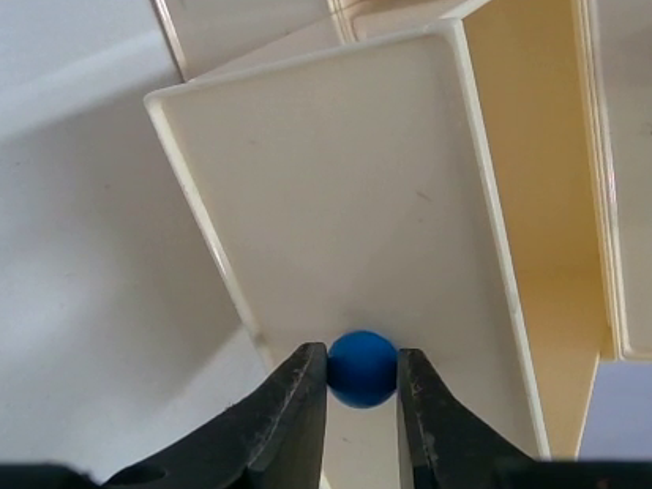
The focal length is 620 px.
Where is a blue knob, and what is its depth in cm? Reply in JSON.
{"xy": [362, 369], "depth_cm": 14.4}
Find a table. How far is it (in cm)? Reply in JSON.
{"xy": [13, 374], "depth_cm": 18.8}
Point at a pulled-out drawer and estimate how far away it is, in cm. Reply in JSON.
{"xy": [344, 201], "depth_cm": 13.4}
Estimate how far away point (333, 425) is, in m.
0.177
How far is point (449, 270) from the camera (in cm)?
13.3
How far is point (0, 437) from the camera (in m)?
0.184
